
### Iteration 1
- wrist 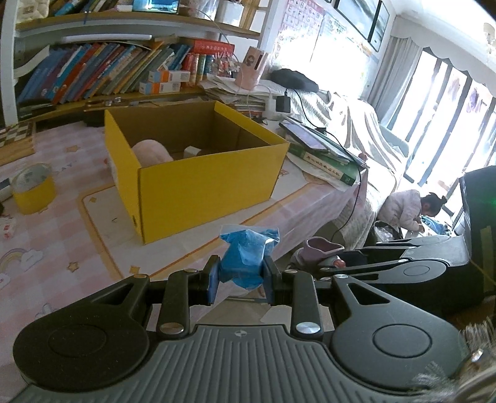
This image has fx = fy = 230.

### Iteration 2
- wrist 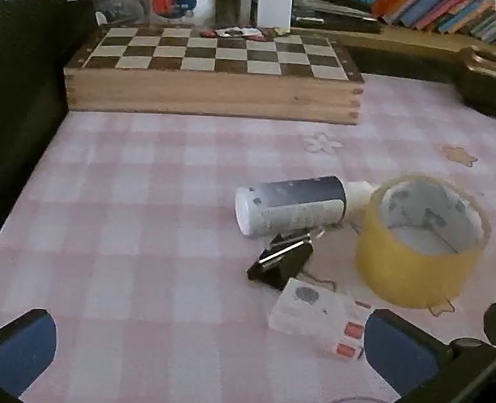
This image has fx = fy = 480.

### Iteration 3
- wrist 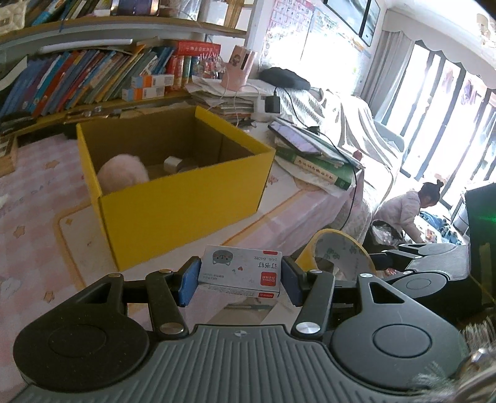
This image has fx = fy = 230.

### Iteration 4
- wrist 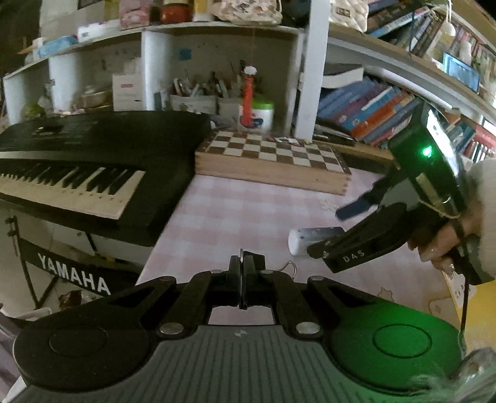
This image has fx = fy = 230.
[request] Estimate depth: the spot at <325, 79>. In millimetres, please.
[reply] About 450 millimetres.
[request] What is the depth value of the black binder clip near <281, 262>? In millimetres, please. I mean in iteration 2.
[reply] About 286 millimetres.
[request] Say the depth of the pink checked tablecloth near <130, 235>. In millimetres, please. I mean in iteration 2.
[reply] About 318 millimetres.
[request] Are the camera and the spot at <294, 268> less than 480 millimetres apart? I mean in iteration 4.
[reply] Yes.
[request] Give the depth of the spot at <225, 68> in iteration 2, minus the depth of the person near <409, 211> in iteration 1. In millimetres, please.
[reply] -933 millimetres.
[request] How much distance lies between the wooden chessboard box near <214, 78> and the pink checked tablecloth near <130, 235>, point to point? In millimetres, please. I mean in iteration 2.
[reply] About 184 millimetres.
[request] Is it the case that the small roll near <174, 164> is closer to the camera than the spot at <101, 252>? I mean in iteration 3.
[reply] No.
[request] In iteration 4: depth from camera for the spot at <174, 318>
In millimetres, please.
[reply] About 64 millimetres.
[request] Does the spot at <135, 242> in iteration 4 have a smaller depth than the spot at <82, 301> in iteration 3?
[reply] No.
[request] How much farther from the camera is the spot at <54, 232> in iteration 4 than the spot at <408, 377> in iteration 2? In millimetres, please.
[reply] 806 millimetres.
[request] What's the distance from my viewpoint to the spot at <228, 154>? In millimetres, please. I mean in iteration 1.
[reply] About 279 millimetres.
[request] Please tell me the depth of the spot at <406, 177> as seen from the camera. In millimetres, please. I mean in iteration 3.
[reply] About 3043 millimetres.
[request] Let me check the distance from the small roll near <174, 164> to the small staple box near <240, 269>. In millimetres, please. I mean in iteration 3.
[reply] About 326 millimetres.
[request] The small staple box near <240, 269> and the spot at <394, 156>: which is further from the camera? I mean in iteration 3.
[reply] The spot at <394, 156>.
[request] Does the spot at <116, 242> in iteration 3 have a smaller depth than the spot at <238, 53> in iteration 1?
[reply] Yes.
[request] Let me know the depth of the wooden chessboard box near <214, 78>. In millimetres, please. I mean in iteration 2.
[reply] About 432 millimetres.
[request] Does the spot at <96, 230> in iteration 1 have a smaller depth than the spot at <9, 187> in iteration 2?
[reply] Yes.
